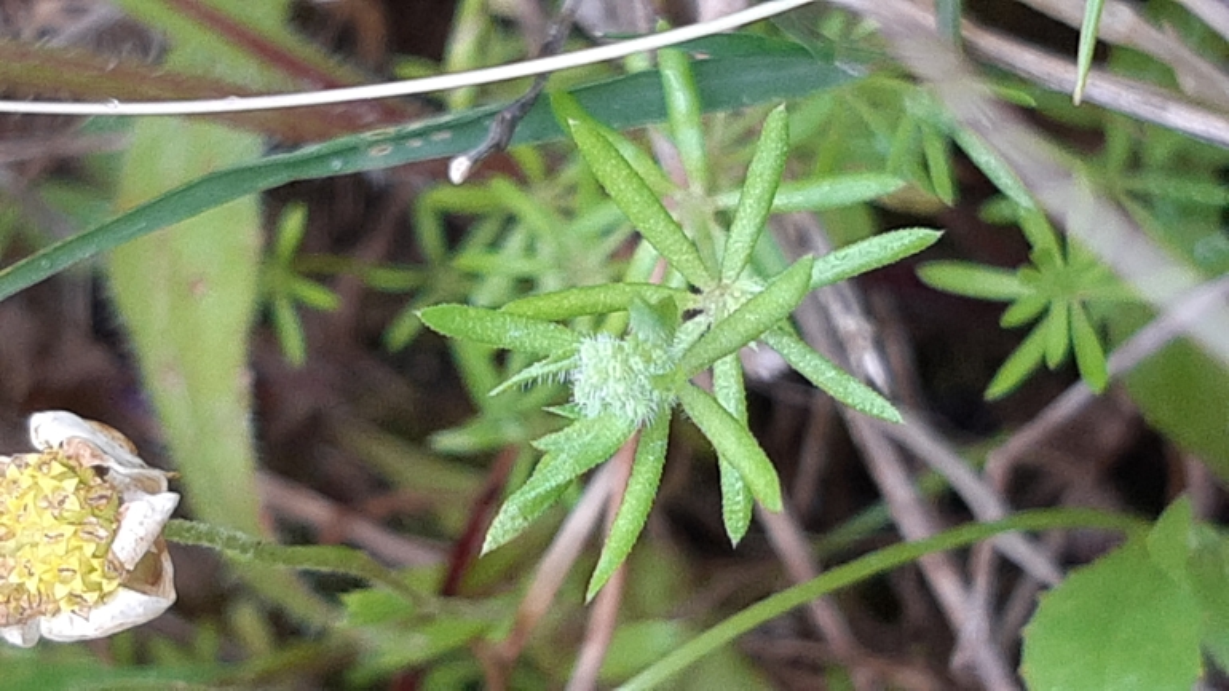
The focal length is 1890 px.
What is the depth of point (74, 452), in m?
0.143
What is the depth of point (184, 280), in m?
0.212
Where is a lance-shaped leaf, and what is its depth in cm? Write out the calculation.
Position in the image: (594, 300)
Opposite edges: (500, 308), (688, 292)
Apparent size = sqrt((688 - 500)^2 + (308 - 292)^2) = 189 px
Actual size ≈ 1.5 cm
Distance = focal length * actual size / apparent size = 1890 * 1.5 / 189 = 15.0 cm
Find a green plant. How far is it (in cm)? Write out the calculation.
Position in the image: (667, 334)
Opposite edges: (490, 549), (782, 109)
Apparent size = sqrt((782 - 490)^2 + (549 - 109)^2) = 528 px
Actual size ≈ 4.0 cm
Distance = focal length * actual size / apparent size = 1890 * 4.0 / 528 = 14.3 cm
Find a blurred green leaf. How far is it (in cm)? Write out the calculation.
Position in the image: (870, 254)
Opposite edges: (811, 276), (939, 232)
Apparent size = sqrt((939 - 811)^2 + (276 - 232)^2) = 135 px
Actual size ≈ 1.1 cm
Distance = focal length * actual size / apparent size = 1890 * 1.1 / 135 = 15.4 cm
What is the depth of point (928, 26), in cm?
16.5
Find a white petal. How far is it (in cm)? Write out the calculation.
Position in the image: (107, 616)
Opposite edges: (43, 634), (174, 599)
Apparent size = sqrt((174 - 43)^2 + (634 - 599)^2) = 136 px
Actual size ≈ 1.0 cm
Distance = focal length * actual size / apparent size = 1890 * 1.0 / 136 = 13.9 cm
